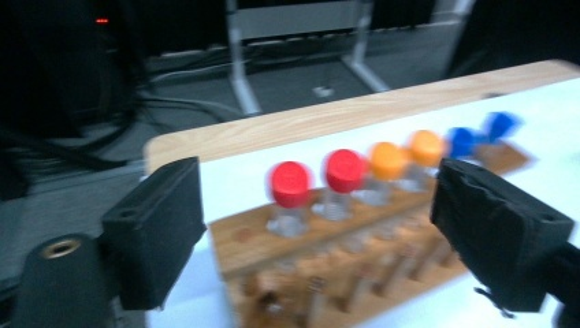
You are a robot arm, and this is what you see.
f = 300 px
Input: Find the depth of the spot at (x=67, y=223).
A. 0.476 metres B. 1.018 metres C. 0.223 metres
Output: B
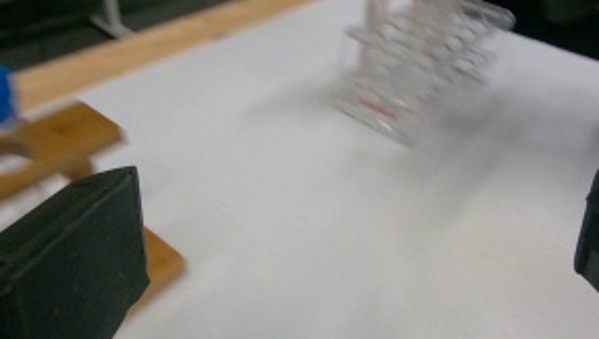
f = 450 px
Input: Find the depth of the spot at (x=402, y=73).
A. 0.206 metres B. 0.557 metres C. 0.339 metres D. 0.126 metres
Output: C
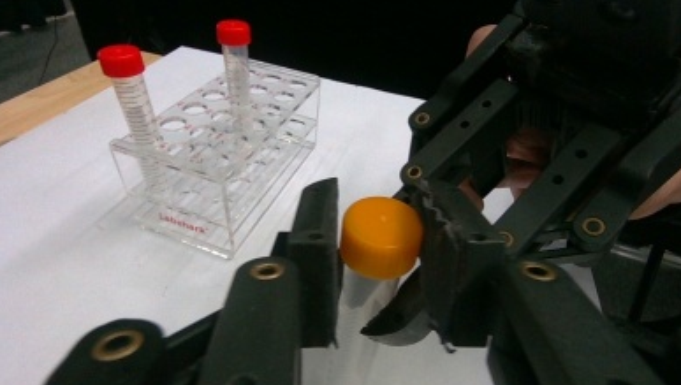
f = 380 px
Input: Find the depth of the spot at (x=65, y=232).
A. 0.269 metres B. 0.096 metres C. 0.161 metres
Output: A
